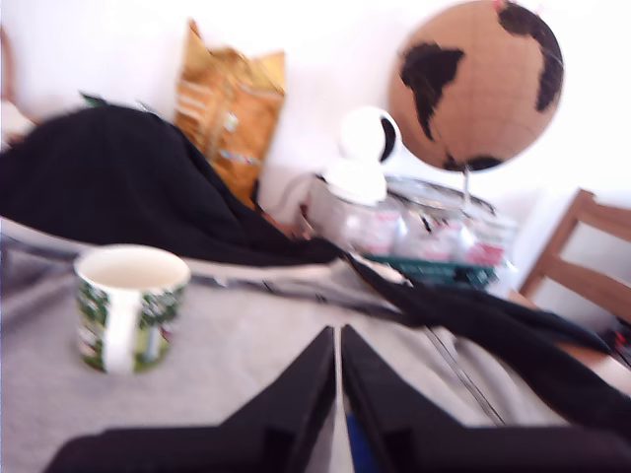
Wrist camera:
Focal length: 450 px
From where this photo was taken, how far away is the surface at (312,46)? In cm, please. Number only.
70.0
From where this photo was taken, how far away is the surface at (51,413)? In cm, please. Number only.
29.7
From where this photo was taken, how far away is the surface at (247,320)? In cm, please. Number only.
44.6
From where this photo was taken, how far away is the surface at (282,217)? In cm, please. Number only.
78.0
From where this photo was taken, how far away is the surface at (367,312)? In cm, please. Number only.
51.2
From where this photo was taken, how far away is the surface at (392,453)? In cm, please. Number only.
6.6
